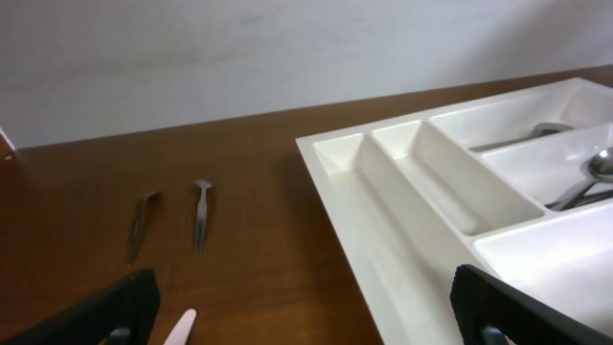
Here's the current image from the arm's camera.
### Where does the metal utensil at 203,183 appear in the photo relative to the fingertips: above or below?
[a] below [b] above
[b]

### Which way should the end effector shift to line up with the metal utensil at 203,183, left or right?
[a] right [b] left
[b]

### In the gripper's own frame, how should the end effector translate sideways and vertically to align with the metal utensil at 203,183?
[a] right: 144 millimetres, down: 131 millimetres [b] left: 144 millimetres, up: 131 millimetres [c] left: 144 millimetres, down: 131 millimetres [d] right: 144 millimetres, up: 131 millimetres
[c]

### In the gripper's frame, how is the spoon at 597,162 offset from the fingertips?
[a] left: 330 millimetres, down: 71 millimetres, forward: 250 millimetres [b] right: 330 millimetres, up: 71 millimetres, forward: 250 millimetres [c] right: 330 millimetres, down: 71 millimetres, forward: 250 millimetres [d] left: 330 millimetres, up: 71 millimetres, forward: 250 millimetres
[c]

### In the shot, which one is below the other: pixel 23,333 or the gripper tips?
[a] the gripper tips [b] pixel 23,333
[b]

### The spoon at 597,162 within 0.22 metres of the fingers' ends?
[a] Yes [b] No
[b]

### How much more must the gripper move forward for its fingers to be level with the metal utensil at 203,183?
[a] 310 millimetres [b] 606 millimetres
[a]

